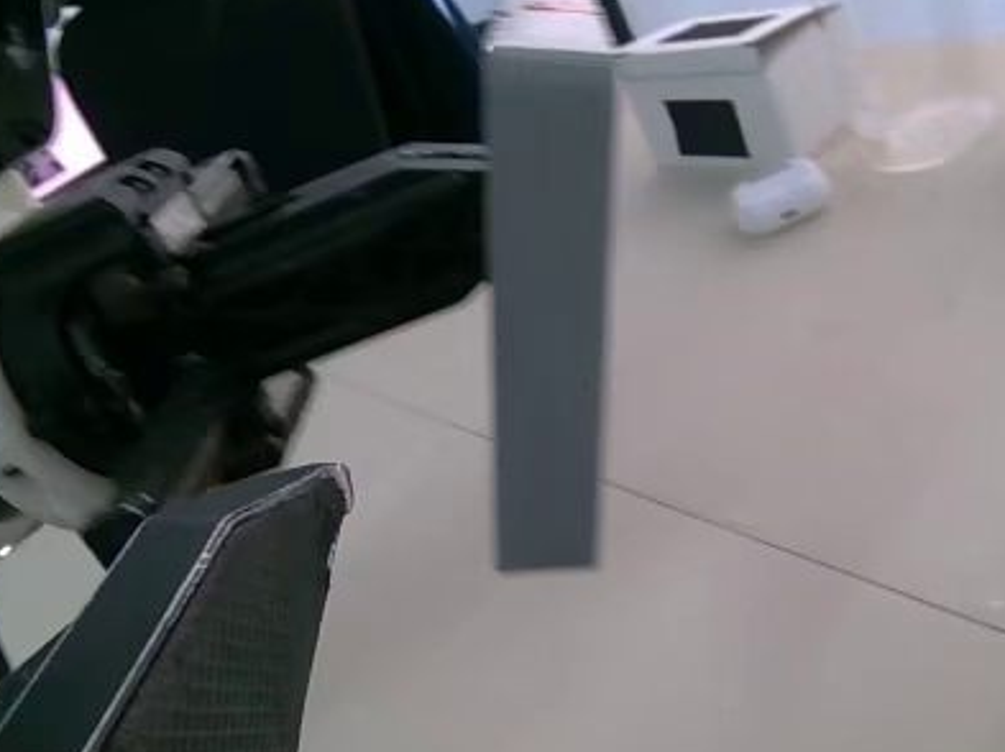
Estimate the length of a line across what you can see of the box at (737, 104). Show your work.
True size ≈ 9.1 cm
Edge pixels: (728, 16), (744, 166)
Size in the image = √((744 − 728)² + (166 − 16)²) = 151 px
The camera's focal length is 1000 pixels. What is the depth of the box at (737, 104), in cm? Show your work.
Depth = focal length × true size / size in the image = 1000 × 9.1 / 151 = 60.3 cm
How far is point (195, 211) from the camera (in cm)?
18.1
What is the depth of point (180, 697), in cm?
6.6
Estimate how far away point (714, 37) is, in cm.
59.7
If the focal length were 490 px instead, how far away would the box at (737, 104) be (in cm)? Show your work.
Depth = focal length × true size / size in the image = 490 × 9.1 / 151 = 29.5 cm
